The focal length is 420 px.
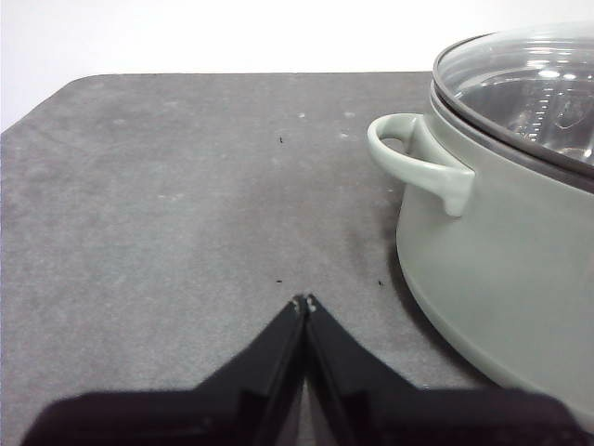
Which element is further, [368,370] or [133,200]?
[133,200]

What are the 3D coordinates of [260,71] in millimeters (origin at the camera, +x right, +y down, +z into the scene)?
(-76, -263, 730)

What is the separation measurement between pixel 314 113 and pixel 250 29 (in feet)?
0.745

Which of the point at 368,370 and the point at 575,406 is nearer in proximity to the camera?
the point at 368,370

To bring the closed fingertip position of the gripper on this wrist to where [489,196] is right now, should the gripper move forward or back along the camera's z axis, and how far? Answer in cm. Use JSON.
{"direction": "forward", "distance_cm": 5.3}

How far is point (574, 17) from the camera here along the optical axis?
702mm

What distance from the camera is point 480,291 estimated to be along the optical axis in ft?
0.666

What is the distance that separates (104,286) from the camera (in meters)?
0.301

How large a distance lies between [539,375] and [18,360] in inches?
11.11

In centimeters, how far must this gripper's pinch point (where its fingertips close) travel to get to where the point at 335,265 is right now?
19.2

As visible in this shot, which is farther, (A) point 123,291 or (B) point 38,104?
(B) point 38,104

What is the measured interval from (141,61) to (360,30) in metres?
0.369

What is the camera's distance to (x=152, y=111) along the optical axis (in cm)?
57.5

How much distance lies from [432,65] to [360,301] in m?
0.588

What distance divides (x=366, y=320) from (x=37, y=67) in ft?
2.353

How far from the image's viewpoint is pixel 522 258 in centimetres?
18.0

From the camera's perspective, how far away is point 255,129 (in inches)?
20.81

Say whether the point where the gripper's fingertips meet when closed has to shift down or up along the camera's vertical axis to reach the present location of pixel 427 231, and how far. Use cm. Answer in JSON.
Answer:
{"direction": "up", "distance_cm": 2.2}

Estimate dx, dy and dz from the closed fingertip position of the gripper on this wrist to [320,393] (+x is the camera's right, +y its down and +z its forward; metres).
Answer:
(0.004, 0.011, -0.039)

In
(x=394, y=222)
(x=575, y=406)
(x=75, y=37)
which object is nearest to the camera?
(x=575, y=406)

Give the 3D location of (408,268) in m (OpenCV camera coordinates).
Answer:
(0.065, 0.028, 0.262)

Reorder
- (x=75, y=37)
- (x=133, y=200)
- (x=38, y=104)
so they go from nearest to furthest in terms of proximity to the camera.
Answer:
(x=133, y=200), (x=38, y=104), (x=75, y=37)

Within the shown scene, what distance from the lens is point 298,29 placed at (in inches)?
27.31

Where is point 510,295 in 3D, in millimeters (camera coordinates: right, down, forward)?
(92, 32, 189)

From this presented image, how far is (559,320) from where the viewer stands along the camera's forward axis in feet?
0.576

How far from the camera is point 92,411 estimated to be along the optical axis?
54 mm

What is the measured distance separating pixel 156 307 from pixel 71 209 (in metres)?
0.159
